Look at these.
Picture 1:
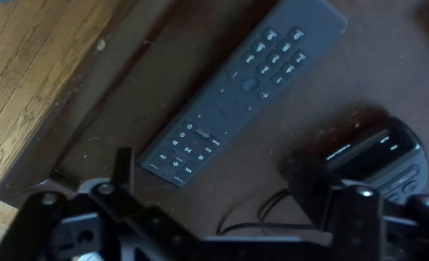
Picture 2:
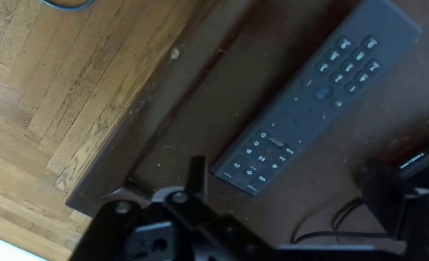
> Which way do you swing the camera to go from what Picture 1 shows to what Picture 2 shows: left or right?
Left.
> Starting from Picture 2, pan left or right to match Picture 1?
Right.
